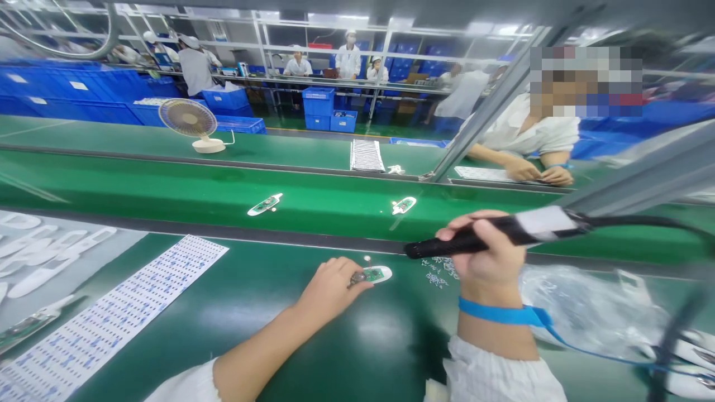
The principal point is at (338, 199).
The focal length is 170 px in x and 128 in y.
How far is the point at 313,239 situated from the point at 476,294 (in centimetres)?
29.7

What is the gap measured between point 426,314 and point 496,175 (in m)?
0.70

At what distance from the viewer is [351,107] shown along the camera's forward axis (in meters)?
4.12

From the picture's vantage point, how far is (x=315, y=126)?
9.844ft

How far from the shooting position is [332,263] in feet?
1.03

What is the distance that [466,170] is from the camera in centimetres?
70.1

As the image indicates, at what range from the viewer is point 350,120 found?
9.162 feet

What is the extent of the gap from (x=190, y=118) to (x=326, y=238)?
0.72m

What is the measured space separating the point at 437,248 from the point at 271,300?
0.31m

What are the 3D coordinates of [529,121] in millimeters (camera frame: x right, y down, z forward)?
(817, -443, 738)

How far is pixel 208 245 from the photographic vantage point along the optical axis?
1.250ft

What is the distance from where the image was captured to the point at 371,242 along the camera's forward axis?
0.40 meters

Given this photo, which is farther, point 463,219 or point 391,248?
point 391,248

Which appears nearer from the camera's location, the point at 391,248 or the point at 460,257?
the point at 460,257

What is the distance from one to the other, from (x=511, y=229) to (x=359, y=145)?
28.09 inches

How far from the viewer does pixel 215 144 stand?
722 mm

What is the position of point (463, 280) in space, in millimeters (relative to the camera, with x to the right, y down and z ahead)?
(164, 144, 229)

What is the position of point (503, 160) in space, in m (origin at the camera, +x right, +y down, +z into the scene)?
(0.655, -0.204, 0.687)

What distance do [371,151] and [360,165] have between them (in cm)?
13.7

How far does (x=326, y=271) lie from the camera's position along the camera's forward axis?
29.4 centimetres
